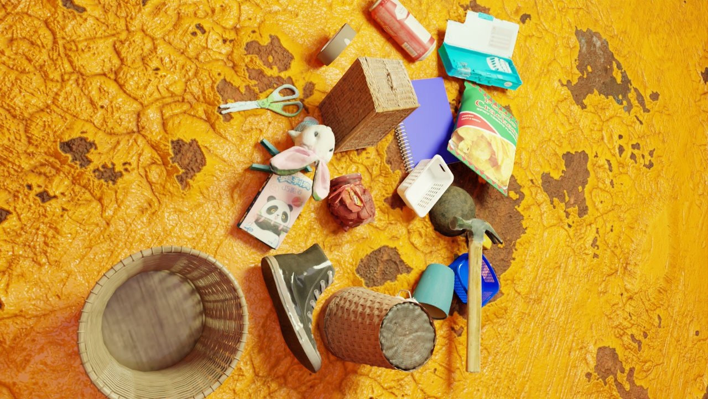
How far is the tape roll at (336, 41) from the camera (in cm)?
106.8
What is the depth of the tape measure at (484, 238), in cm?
122.2
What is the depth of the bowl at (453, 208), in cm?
118.1
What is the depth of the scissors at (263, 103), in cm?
101.5
